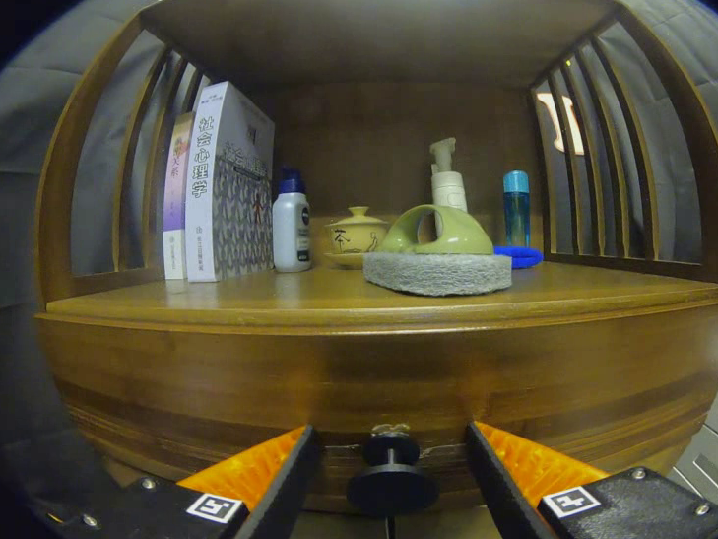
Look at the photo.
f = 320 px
From the surface at (x=164, y=119) to the surface at (x=453, y=75) it is 0.443 m.
From the surface at (x=418, y=146) to the surface at (x=306, y=447) it is 0.484 m.
From the surface at (x=467, y=188) to the surface at (x=455, y=90) it is 0.213 m.
Along the camera's viewing axis, the surface at (x=451, y=218) is 0.192 m out.
Looking through the camera, the surface at (x=453, y=75) is about 0.432 m away.
Measured from the camera, the closer of the surface at (x=164, y=119) and the surface at (x=455, y=90) is the surface at (x=164, y=119).
In the comparison between the surface at (x=306, y=447) and the surface at (x=467, y=188), the closer to the camera is the surface at (x=306, y=447).
